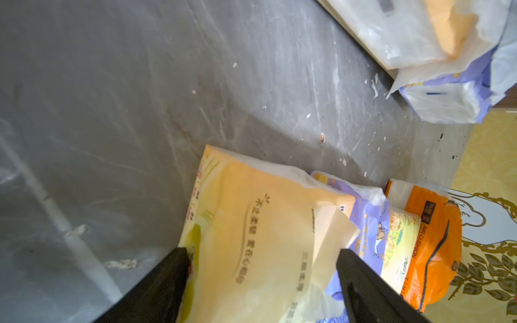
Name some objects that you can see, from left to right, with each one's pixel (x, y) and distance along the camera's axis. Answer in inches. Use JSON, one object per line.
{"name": "white plastic package", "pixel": [399, 34], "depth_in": 4.7}
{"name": "orange plastic package", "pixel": [436, 257], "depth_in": 9.0}

